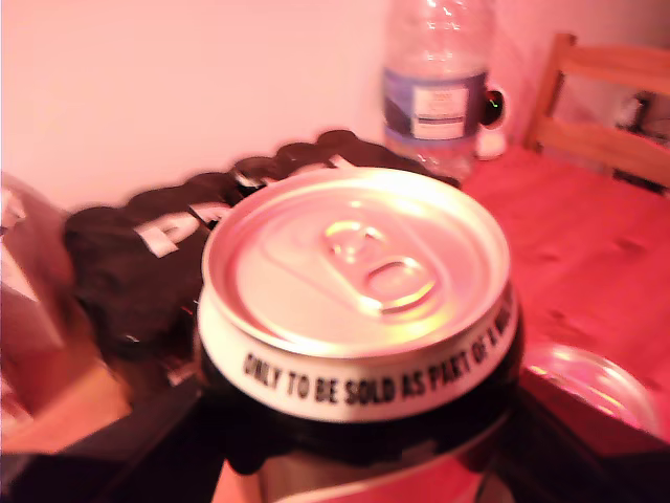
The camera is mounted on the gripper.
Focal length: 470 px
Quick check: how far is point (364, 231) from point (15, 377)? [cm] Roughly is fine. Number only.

52

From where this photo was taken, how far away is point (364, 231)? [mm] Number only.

88

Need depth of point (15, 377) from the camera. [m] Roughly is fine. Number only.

0.47

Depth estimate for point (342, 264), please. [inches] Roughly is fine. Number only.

3

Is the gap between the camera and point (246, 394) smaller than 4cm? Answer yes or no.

No

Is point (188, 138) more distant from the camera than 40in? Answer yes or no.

No

